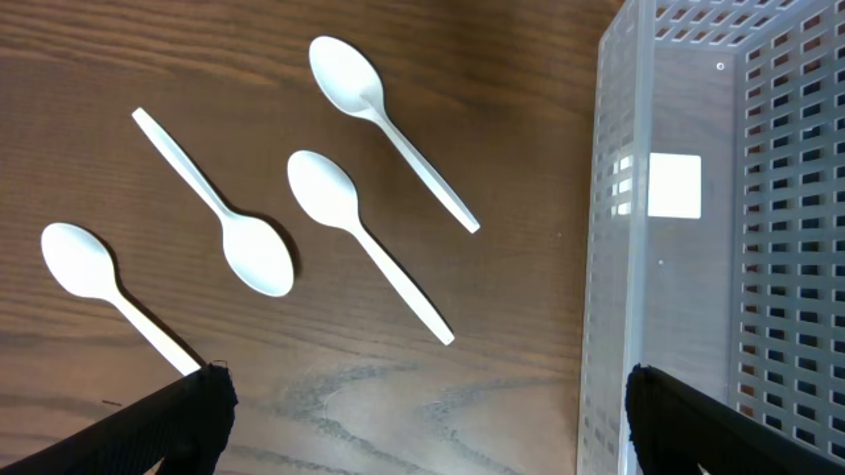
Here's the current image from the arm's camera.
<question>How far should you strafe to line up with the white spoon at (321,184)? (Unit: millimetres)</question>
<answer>My estimate is 72 millimetres to the left.</answer>
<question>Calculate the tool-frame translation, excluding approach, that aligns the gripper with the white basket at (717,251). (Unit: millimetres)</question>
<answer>It's 207 millimetres to the right and 69 millimetres down in the gripper's frame.</answer>
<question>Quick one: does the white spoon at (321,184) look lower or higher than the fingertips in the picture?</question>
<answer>The white spoon at (321,184) is higher in the picture.</answer>
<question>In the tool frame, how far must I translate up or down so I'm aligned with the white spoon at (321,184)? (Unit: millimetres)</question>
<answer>For the arm to point straight at the white spoon at (321,184), its up/down shift in the gripper's frame is 24 millimetres down.</answer>
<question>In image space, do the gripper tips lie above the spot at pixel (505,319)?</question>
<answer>No.</answer>
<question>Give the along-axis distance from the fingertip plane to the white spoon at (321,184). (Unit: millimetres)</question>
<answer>211 millimetres ahead.</answer>
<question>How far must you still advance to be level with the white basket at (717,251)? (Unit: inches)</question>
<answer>Looks like 7.7 inches.</answer>
